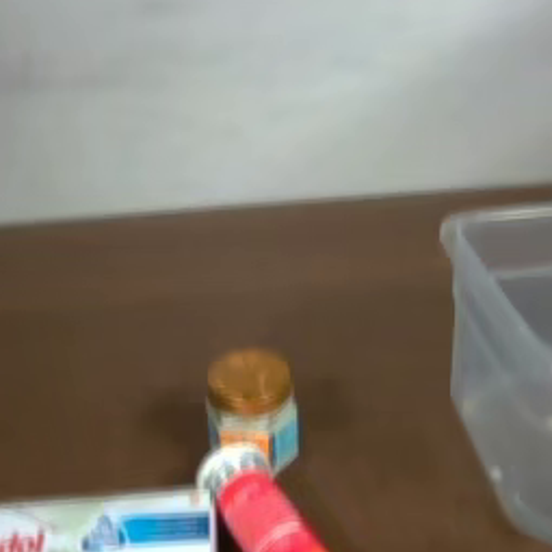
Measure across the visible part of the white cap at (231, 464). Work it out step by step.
True span ≈ 3.0 cm
Edges: (197, 477), (262, 453)
Apparent span = √((262 - 197)² + (477 - 453)²) = 69 px
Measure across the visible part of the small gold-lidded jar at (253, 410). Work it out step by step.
True span ≈ 4.0 cm
Edges: (208, 410), (295, 410)
Apparent span = 295 - 208 = 87 px
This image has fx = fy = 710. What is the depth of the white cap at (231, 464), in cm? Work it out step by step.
Distance from the camera = focal length × true span / apparent span = 710 × 3.0 / 69 = 30.9 cm
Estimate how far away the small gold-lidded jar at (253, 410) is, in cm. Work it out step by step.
Distance from the camera = focal length × true span / apparent span = 710 × 4.0 / 87 = 32.6 cm
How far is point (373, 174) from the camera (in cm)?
62.4
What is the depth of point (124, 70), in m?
0.571
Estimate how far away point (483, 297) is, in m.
0.286
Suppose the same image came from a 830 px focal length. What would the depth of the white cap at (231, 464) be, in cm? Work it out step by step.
Distance from the camera = focal length × true span / apparent span = 830 × 3.0 / 69 = 36.1 cm
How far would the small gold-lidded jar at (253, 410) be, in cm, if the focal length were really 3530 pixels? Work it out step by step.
Distance from the camera = focal length × true span / apparent span = 3530 × 4.0 / 87 = 162.3 cm
